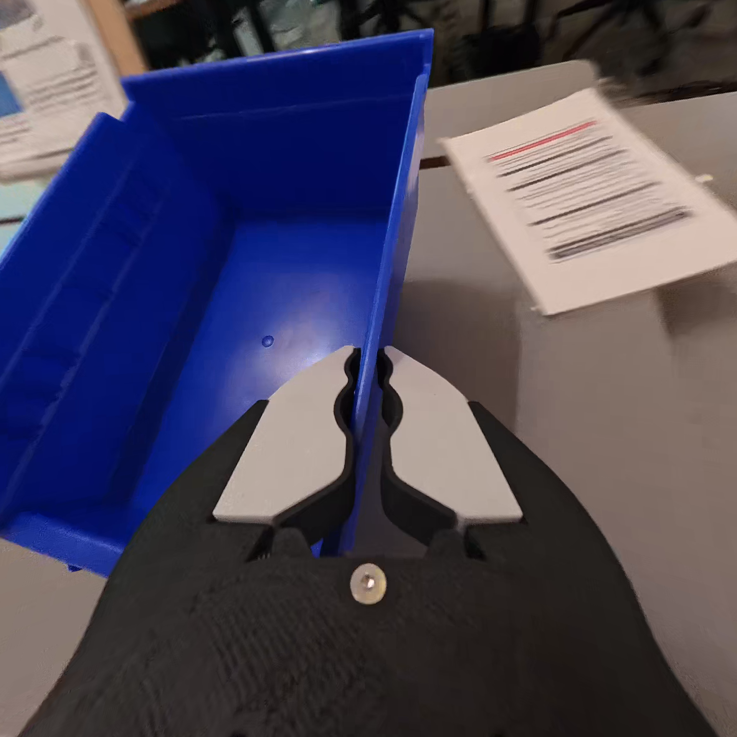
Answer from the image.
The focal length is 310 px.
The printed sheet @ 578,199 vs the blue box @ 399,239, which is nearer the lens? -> the blue box
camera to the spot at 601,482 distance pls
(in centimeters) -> 21.3 centimeters
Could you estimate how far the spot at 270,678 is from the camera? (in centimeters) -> 4.1 centimeters
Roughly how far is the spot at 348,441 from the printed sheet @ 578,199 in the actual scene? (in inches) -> 14.6 inches
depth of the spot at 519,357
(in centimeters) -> 26.1 centimeters
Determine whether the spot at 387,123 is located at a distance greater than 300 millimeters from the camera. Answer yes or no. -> no
